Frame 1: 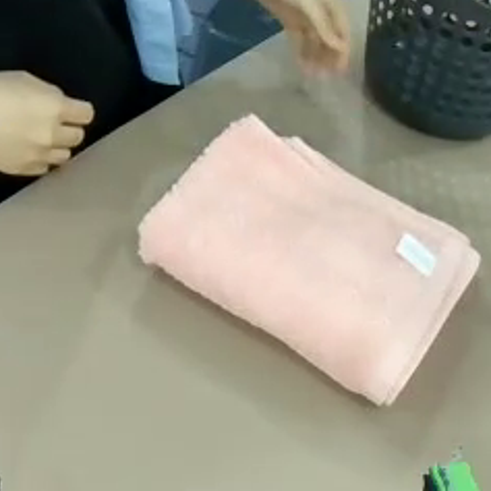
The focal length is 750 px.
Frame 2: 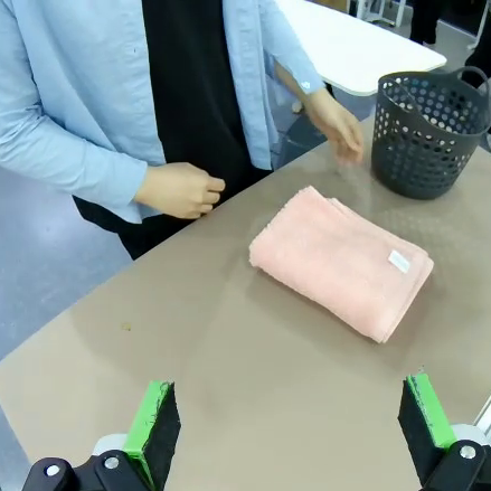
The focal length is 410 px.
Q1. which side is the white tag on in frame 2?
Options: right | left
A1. right

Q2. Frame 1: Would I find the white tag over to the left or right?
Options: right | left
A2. right

